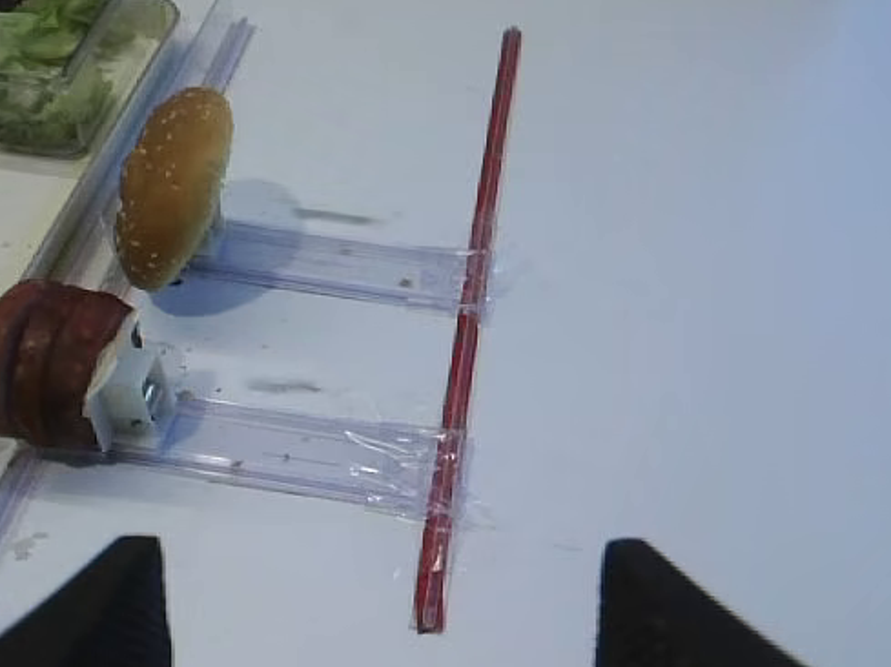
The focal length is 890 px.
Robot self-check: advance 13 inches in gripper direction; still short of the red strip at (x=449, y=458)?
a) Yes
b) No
b)
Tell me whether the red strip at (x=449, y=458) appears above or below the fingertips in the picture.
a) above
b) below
a)
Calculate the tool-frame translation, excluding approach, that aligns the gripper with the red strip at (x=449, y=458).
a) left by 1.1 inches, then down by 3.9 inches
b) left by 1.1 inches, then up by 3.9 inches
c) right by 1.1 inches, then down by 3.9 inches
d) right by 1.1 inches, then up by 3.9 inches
c)
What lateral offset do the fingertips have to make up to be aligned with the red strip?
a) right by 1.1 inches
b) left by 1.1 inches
a)
